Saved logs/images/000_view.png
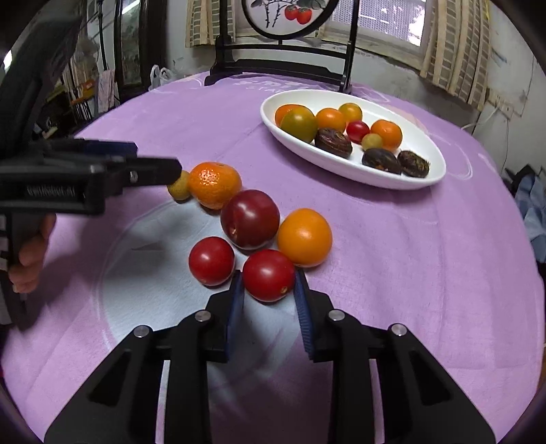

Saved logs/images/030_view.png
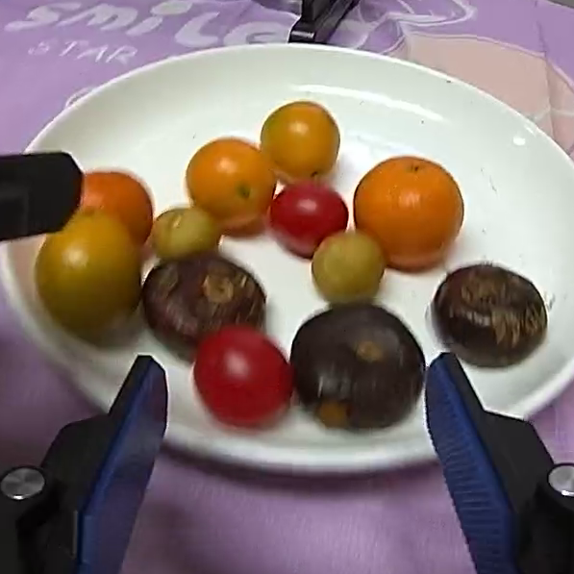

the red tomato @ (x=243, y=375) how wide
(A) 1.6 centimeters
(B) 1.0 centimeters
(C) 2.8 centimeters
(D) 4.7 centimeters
C
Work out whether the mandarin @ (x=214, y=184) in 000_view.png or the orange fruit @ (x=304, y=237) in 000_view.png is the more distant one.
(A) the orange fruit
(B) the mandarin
B
